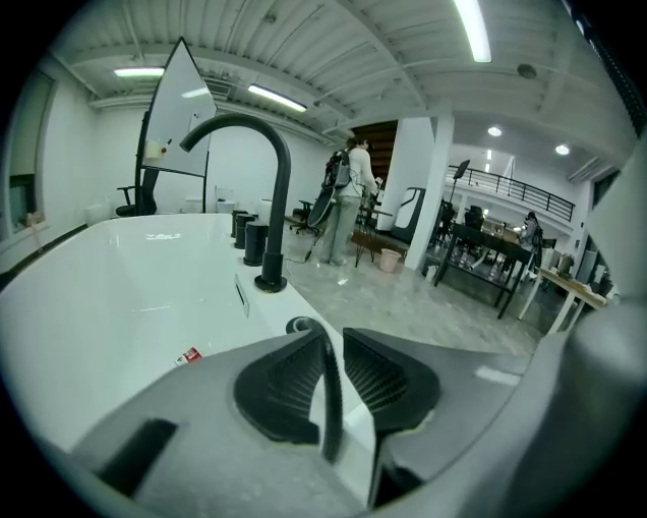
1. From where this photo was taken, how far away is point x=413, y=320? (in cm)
109 centimeters
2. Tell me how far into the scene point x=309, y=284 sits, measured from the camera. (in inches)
53 inches
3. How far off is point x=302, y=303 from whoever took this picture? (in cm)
23 centimeters
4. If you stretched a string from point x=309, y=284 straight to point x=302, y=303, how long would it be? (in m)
1.13 meters
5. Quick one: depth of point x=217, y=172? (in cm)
281 centimeters
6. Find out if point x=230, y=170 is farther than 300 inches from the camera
no
